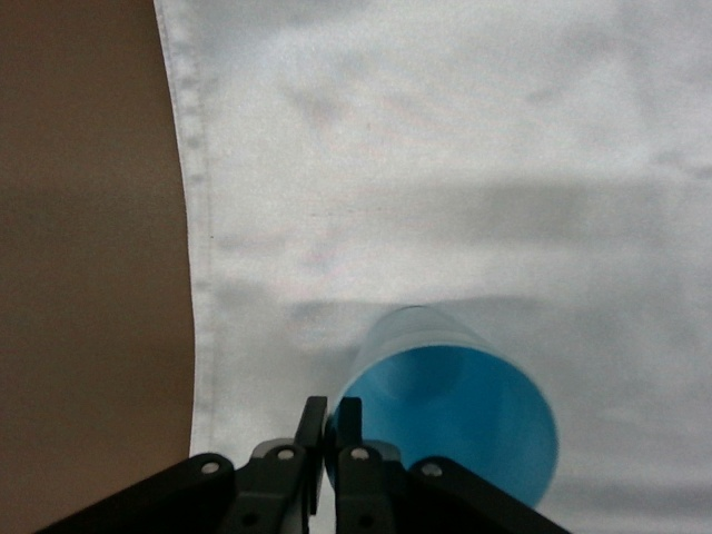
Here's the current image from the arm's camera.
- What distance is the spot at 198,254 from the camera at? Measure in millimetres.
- 215mm
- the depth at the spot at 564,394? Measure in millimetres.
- 222mm
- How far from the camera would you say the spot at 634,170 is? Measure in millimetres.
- 208mm
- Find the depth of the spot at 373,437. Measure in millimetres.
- 202mm
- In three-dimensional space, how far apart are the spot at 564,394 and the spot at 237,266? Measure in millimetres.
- 180mm
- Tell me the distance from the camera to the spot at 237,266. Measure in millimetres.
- 215mm
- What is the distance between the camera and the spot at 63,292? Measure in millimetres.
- 219mm
